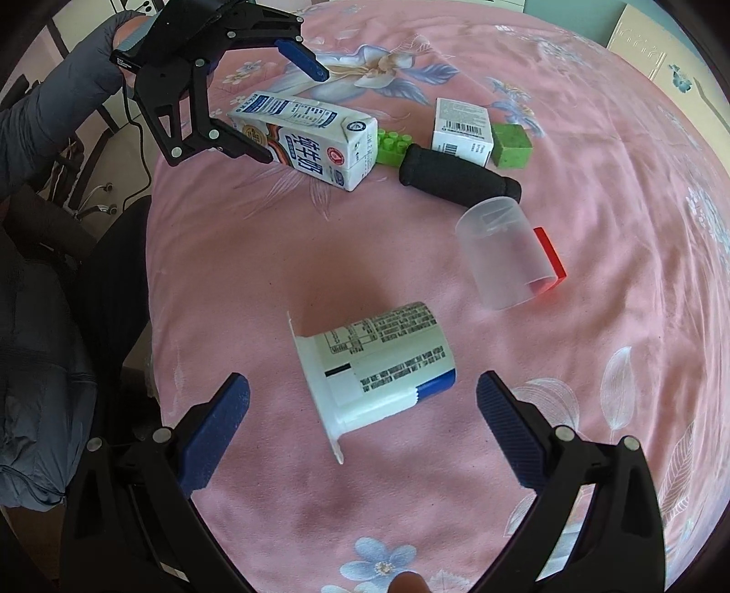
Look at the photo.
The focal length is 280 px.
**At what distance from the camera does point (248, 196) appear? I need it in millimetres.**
194 millimetres

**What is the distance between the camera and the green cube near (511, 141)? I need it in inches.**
7.0 inches

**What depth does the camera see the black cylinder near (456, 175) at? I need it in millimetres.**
164 millimetres

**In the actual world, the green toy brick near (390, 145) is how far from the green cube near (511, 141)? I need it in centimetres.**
10.2 centimetres

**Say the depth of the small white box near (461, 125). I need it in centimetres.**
16.3 centimetres

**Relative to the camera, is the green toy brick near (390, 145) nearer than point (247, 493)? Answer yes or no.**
No

